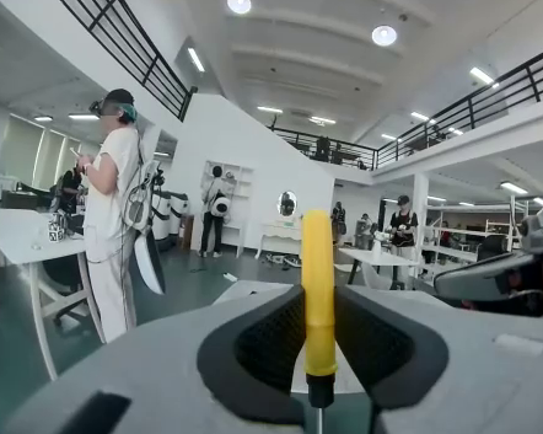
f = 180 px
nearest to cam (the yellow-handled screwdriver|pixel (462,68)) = yellow-handled screwdriver
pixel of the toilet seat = can't see any toilet seat
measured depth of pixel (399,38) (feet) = 9
